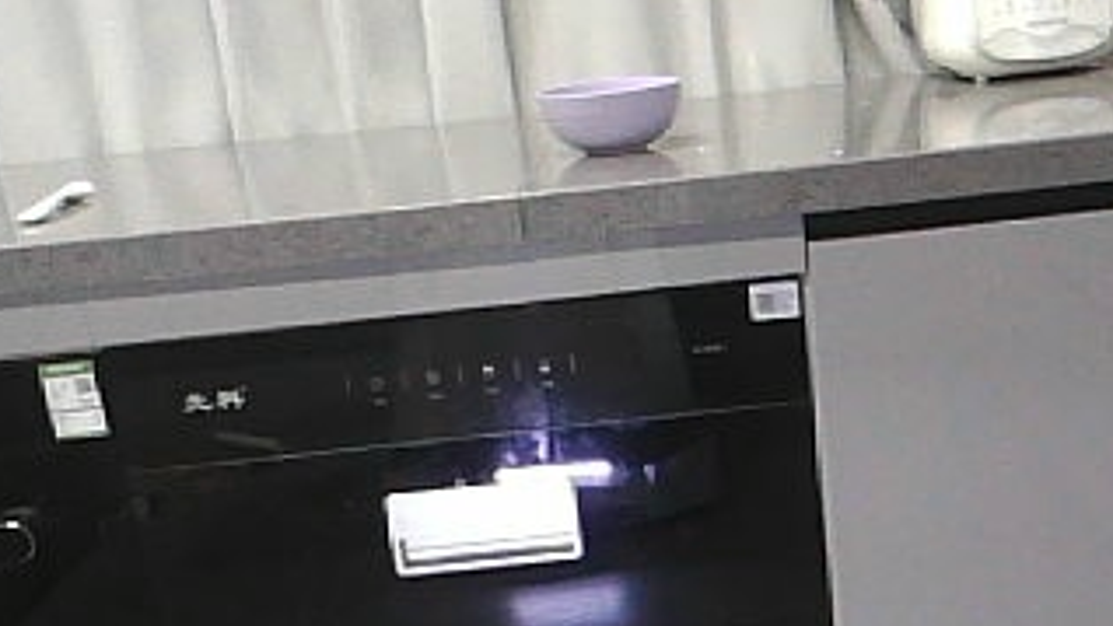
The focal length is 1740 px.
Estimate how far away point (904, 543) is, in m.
1.518
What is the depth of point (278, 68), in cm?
196.3
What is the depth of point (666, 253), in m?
1.422
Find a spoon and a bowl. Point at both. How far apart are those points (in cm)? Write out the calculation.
Spoon: pixel (54, 201), depth ≈ 155.8 cm
Bowl: pixel (610, 110), depth ≈ 151.9 cm
Difference in the image plane ≈ 50.1 cm
Depth difference = 155.8 - 151.9 = 3.9 cm
Distance = √(difference in the image plane² + depth difference²) = √(50.1² + 3.9²) = 50.3 cm
